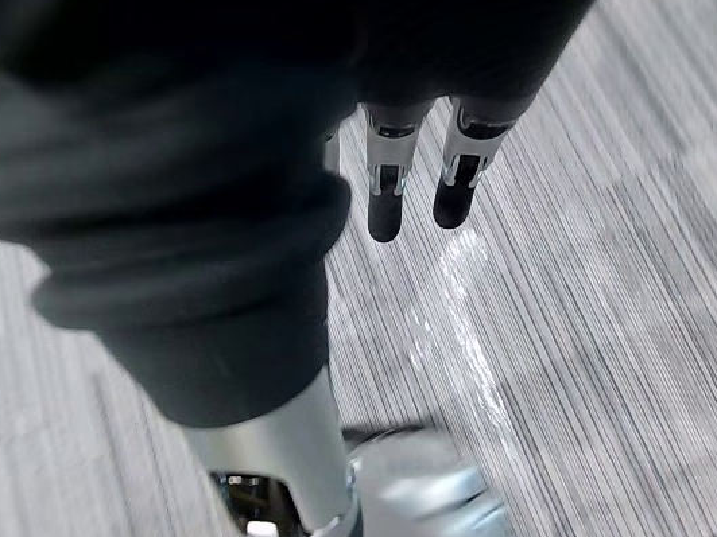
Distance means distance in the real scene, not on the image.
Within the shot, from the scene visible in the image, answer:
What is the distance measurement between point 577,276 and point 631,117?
261 mm

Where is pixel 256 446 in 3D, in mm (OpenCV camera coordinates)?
(-16, 27, 60)

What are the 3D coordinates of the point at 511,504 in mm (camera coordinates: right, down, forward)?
(200, 309, 512)

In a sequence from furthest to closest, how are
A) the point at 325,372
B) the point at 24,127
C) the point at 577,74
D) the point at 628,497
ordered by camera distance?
1. the point at 577,74
2. the point at 628,497
3. the point at 325,372
4. the point at 24,127

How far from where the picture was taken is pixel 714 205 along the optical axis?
572mm

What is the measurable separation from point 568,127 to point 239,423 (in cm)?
71.2

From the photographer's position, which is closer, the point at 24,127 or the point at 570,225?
the point at 24,127

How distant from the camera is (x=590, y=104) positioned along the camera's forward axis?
64.3 cm

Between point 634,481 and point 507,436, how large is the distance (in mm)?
162

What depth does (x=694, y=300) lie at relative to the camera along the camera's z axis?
0.54 meters

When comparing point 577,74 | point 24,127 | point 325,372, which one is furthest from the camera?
point 577,74

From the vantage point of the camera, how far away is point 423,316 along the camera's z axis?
0.59 meters

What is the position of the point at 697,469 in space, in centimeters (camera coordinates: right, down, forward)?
(42.5, 25.2, 49.0)

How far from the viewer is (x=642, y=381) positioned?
52.4cm

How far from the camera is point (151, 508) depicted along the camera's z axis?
0.52m

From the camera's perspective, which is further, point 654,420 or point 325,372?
point 654,420

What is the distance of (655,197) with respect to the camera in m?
0.59

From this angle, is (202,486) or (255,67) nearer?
(255,67)

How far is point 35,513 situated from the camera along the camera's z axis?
55.5 cm

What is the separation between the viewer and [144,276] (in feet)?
0.16

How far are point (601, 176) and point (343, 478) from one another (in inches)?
26.27

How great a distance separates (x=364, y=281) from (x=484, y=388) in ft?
0.76

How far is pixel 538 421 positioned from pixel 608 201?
33.2cm
